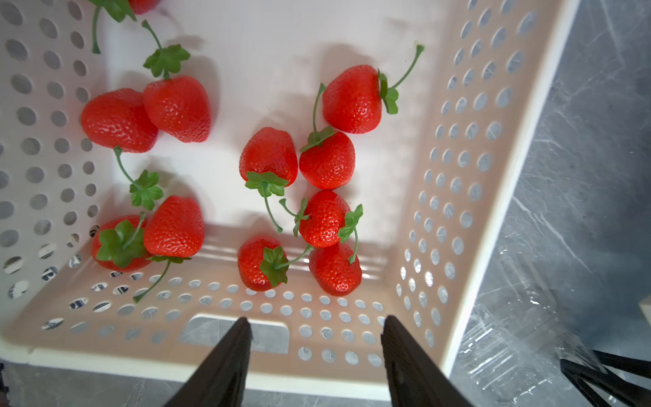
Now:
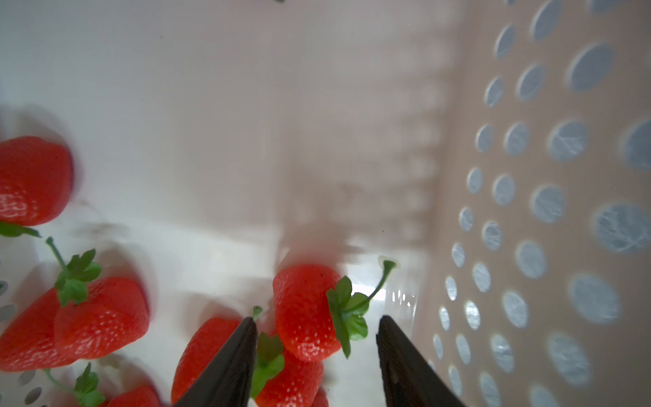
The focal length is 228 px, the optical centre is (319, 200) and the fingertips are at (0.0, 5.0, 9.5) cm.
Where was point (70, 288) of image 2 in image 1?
[163, 61]
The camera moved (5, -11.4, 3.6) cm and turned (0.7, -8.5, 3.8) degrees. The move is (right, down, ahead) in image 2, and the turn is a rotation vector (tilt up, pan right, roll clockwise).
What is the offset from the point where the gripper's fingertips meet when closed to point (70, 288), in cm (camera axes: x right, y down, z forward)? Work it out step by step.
Match in image 1: (163, 61)
Lens distortion: small
With the camera's turn undone = (163, 61) rotated by (-0.7, 8.5, -3.8) degrees = (202, 85)
Parallax in y = 85 - 288 = -203 px
Pixels from centre = 85 - 200 = -115 px
Depth = (focal length × move down - pixels from centre × move ahead) / parallax = (228 × (-11.4) - (-115) × 3.6) / (-203) = (-2599.2 - (-414)) / (-203) = -2185.2 / (-203) = 10.8 cm
Right of the camera ≈ -11.8 cm
Down from the camera ≈ 3.9 cm
Offset = (right, down, depth) - fingertips = (-11.8, 3.9, 10.8) - (0.0, 5.0, 9.5) = (-11.8, -1.1, 1.3) cm
Between the fingers? no
